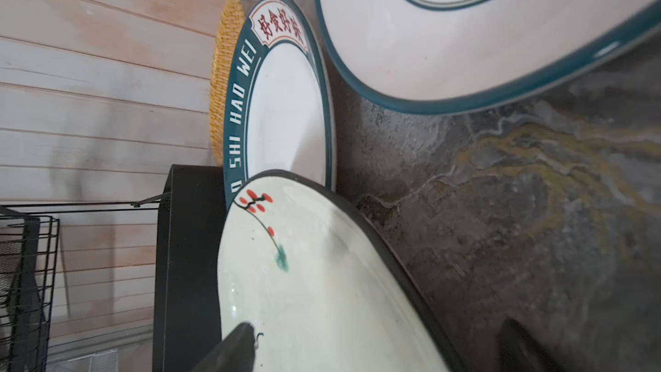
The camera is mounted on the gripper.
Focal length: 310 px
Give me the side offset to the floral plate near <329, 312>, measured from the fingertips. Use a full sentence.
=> For the fingers to line up with the floral plate near <329, 312>, the hand should shift 18 mm to the left.
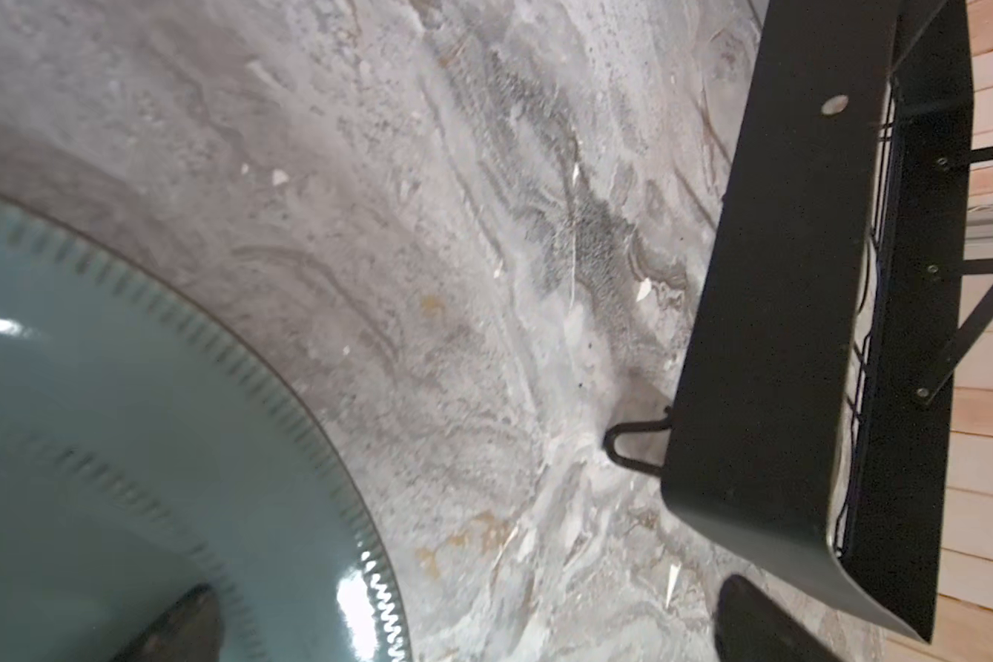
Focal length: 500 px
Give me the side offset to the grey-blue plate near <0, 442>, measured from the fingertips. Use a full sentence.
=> For the fingers to line up with the grey-blue plate near <0, 442>, the hand should shift 76 mm to the left.
